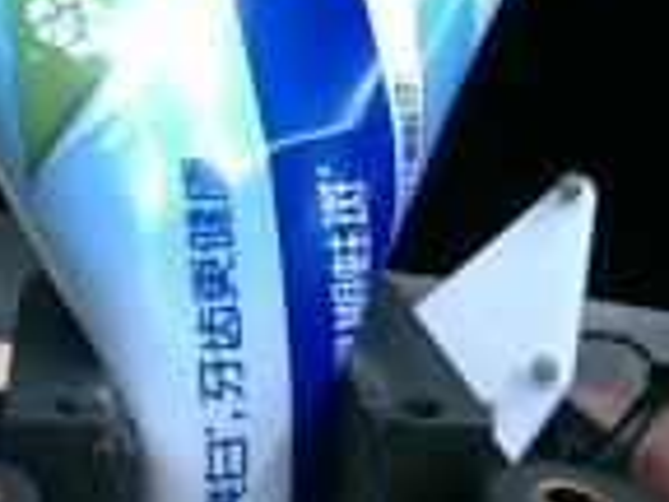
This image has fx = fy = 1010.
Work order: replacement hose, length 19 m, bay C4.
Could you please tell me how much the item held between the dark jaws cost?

Sorry, the photo can't tell me its price.

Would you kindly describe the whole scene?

A shiny tube in blue, white and green, printed with Chinese text, is held between two dark gripper jaws. To the right is a white angular piece with two grey round studs, and the background behind it is mostly black.

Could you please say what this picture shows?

It shows a close-up of a glossy blue, white and green tube with Chinese writing, held between dark gripper jaws.

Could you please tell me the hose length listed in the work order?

19 m.

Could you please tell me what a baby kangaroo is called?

A joey.

How far away from the viewer does the tube at x=220, y=151 sit? Answer in m.

0.081

